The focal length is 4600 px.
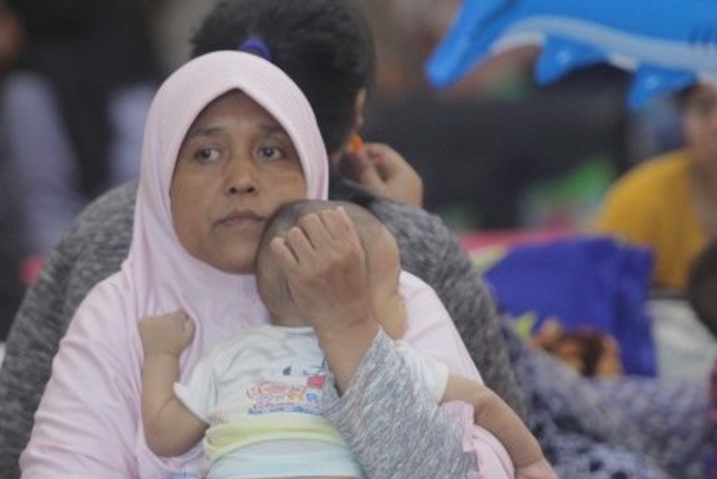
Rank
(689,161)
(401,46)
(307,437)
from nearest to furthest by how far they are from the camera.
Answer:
(307,437) → (689,161) → (401,46)

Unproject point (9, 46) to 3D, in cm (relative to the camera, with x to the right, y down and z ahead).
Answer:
(-118, -65, 1551)

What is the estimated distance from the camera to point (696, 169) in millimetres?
8400

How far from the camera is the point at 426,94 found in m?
12.9

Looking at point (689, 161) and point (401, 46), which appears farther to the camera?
point (401, 46)

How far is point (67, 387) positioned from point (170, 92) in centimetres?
31

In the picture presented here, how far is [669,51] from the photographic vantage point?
583 centimetres

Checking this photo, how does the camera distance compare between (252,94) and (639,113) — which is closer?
(252,94)

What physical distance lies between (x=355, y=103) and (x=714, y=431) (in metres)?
1.57

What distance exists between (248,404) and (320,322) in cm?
12

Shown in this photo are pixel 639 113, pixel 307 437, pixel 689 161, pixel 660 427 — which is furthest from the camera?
pixel 639 113

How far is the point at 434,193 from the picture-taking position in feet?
39.2

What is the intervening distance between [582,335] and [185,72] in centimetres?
295

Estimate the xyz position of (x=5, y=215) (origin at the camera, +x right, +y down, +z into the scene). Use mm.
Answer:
(-975, -67, 12708)

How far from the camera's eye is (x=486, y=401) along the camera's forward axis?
170 inches

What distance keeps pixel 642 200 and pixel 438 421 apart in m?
4.41

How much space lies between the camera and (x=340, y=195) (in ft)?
16.2

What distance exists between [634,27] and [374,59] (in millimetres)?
695

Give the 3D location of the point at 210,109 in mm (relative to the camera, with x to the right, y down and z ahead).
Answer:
(-146, -128, 4527)

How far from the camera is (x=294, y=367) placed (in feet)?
14.1

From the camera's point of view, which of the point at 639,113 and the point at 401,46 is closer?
the point at 639,113

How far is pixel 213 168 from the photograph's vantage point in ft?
14.8

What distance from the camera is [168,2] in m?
19.5
